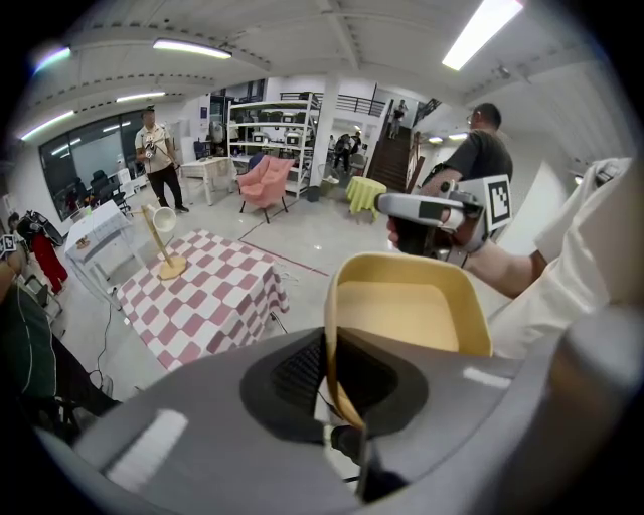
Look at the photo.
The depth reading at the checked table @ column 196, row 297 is 0.5 m.
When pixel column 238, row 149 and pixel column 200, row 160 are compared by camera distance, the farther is pixel column 238, row 149.
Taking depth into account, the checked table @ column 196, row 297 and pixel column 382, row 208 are 0.7 m apart.
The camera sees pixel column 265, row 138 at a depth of 2.6 m.
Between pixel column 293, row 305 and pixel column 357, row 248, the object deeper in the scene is pixel column 357, row 248.
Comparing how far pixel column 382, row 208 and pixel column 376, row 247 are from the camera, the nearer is pixel column 382, row 208.
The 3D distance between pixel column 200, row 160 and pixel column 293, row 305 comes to 3.1 m.
